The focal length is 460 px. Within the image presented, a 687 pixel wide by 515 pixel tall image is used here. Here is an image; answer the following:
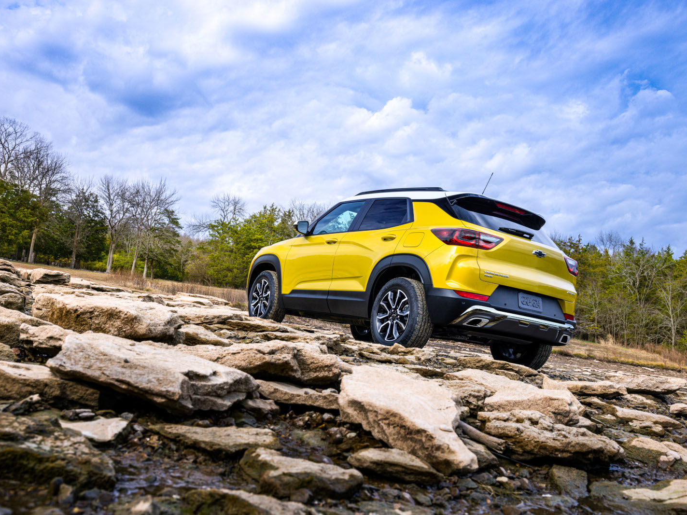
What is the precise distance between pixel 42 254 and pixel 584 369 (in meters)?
56.0

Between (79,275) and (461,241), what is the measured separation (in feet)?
82.5

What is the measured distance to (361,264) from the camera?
573cm

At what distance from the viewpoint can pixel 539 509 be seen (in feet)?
6.60

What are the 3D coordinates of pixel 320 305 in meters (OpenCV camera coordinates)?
(-0.30, 0.65, 6.18)

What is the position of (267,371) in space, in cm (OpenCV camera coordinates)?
(-50, 75, 303)

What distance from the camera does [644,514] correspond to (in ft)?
6.85

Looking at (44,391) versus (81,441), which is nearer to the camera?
(81,441)

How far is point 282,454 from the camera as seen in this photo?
6.88 feet

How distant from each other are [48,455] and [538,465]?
2366 mm

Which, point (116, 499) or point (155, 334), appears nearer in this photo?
point (116, 499)

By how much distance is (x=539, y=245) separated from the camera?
509 cm

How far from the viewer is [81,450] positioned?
1710mm

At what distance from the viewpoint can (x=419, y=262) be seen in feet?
16.5

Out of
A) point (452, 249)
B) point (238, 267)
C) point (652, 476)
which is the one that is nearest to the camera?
point (652, 476)

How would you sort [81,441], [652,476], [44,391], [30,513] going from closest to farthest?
1. [30,513]
2. [81,441]
3. [44,391]
4. [652,476]

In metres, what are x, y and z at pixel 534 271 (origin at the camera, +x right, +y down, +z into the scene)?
(2.11, 0.16, 5.03)

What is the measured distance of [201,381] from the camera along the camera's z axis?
2441mm

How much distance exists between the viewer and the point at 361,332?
25.0 feet

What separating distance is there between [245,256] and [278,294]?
3505 centimetres

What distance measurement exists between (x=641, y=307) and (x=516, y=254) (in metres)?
38.8

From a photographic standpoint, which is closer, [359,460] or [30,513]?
[30,513]

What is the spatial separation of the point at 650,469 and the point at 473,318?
211 cm
